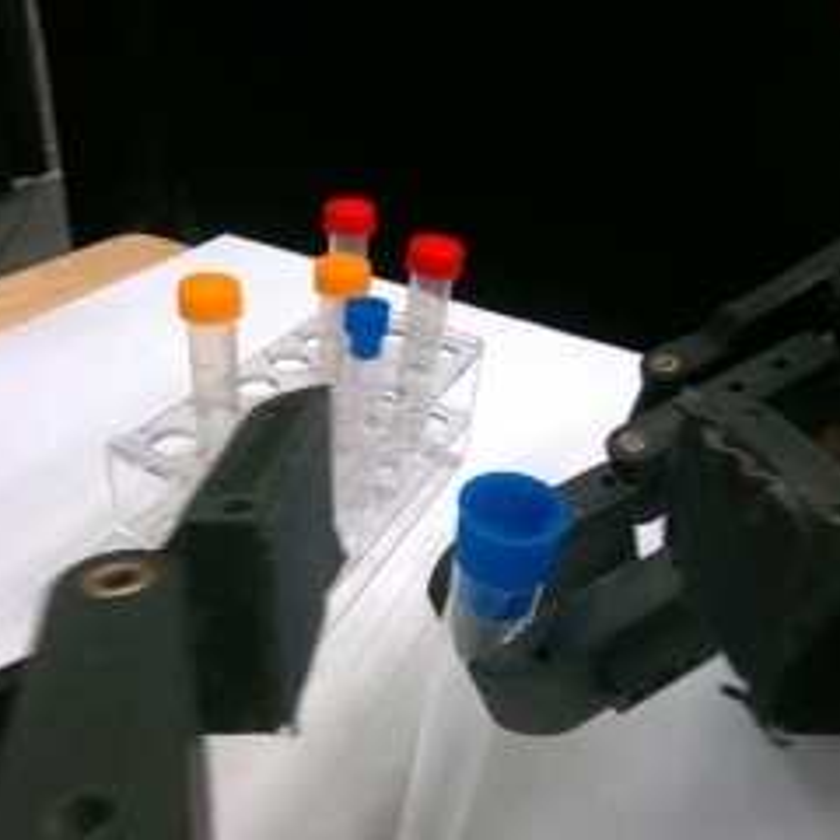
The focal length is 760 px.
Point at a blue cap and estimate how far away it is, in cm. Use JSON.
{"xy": [512, 509], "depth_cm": 11.7}
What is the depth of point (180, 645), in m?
0.063
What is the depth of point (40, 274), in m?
0.565
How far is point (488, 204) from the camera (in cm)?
98.7
